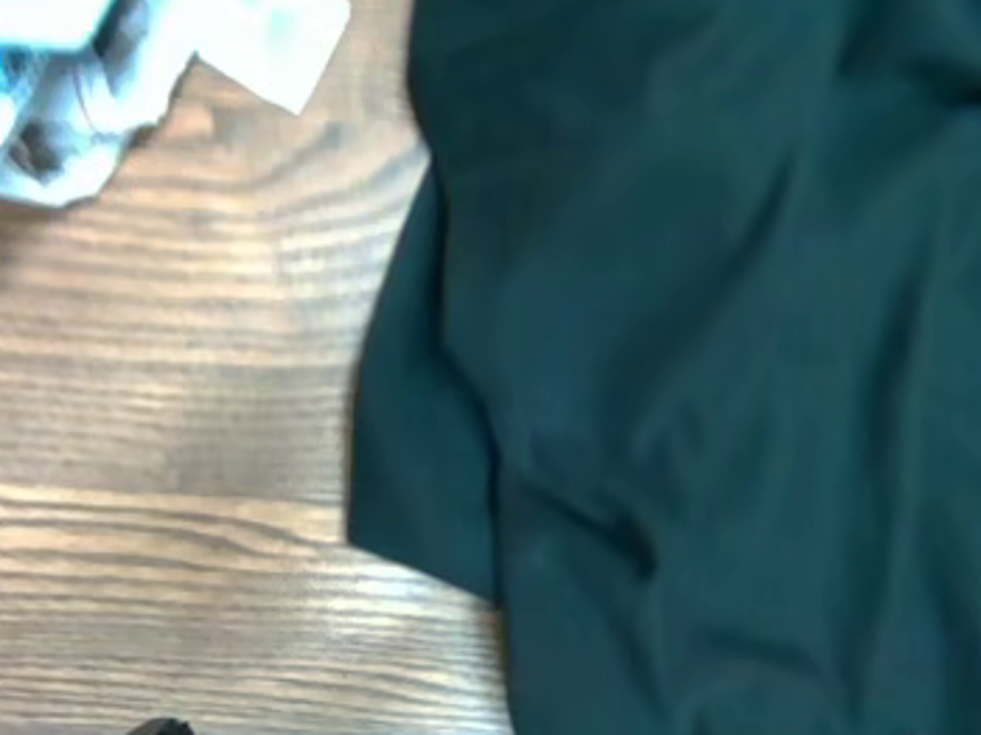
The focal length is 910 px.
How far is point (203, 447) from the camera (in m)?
0.281
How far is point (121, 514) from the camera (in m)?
0.277
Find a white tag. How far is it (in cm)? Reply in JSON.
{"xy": [276, 26], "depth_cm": 28.5}
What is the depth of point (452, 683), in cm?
28.9
